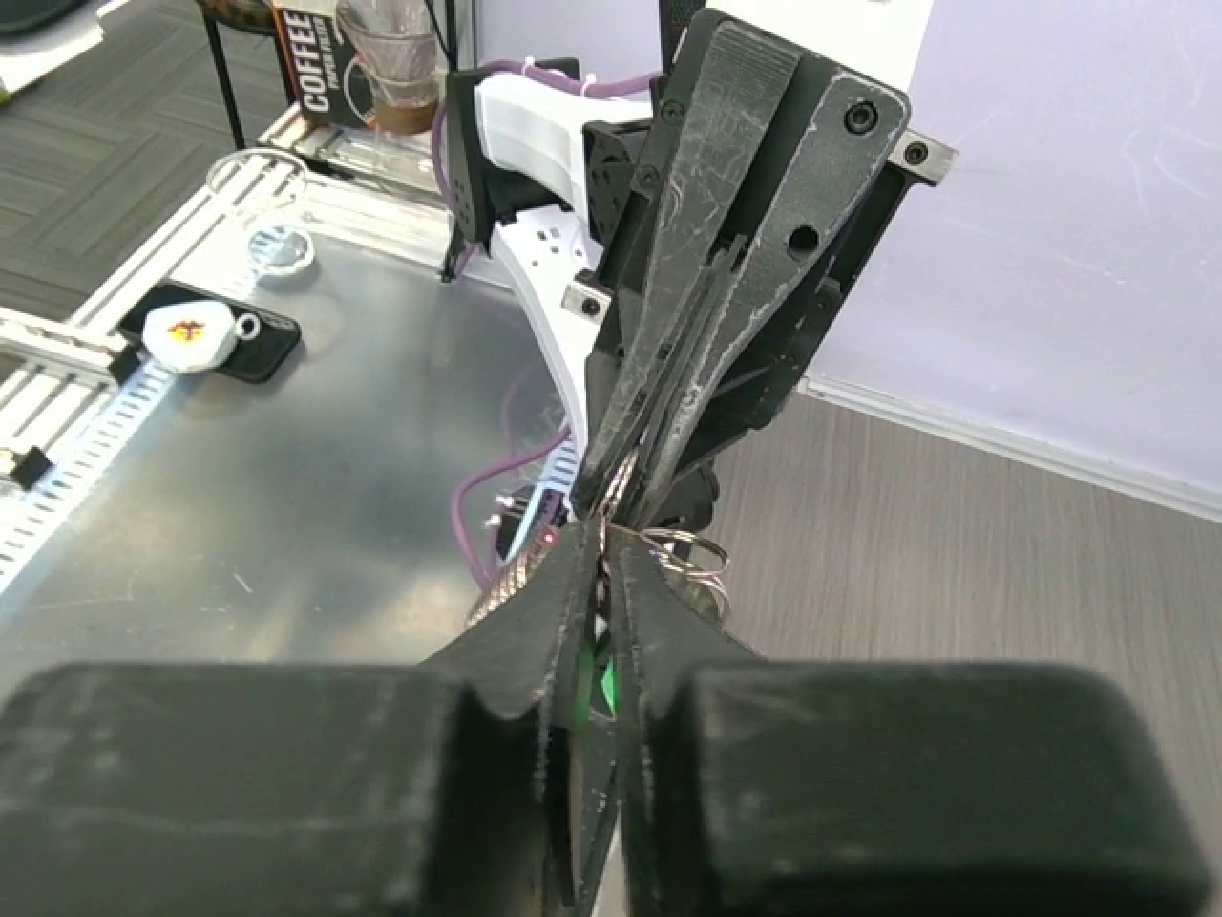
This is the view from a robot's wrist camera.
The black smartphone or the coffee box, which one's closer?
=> Between the coffee box and the black smartphone, the one more in the foreground is the black smartphone.
